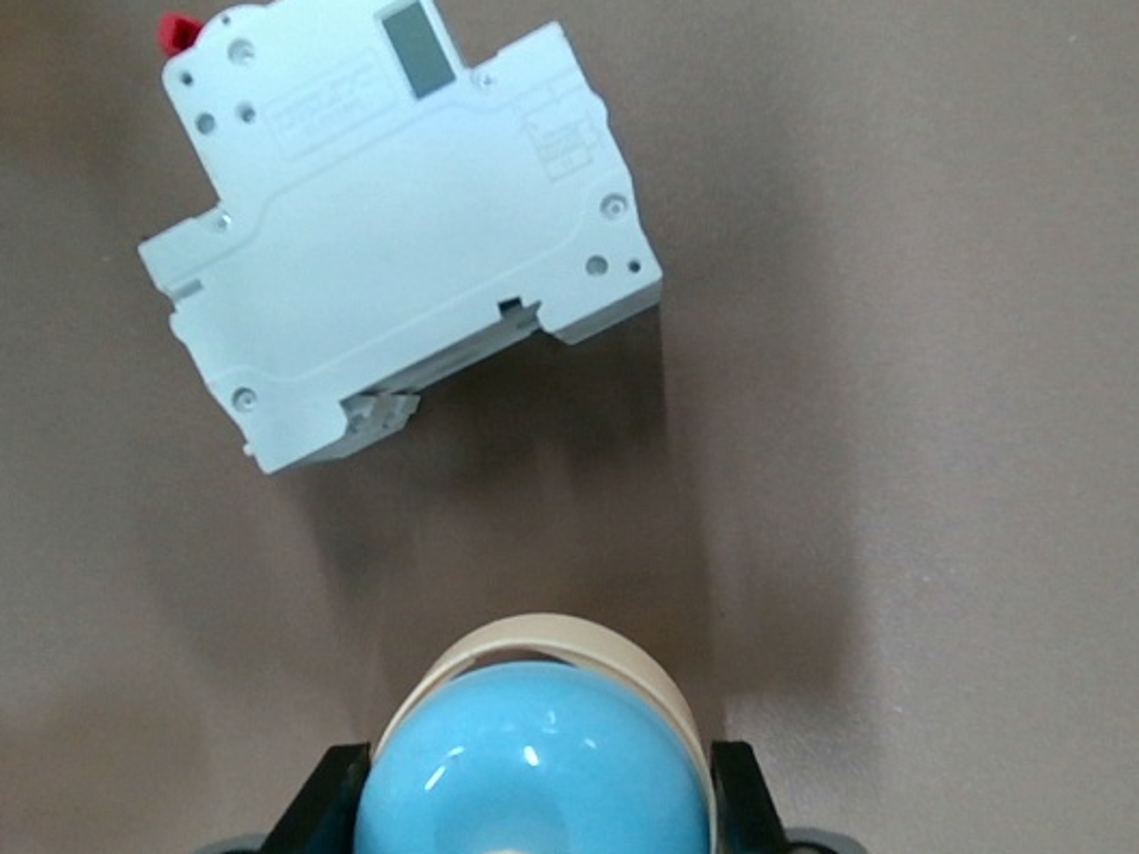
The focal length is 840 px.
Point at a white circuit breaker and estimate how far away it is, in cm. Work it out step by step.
Position in the image: (395, 214)
Edges: (151, 282), (593, 92)
Span in pixels = sqrt((593 - 151)^2 + (282 - 92)^2) = 481 px
Physical span: about 7.7 cm
Distance = focal length * physical span / span in pixels = 840 * 7.7 / 481 = 13.4 cm
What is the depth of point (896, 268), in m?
0.159
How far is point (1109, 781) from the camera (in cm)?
16.6
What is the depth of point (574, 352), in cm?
16.5
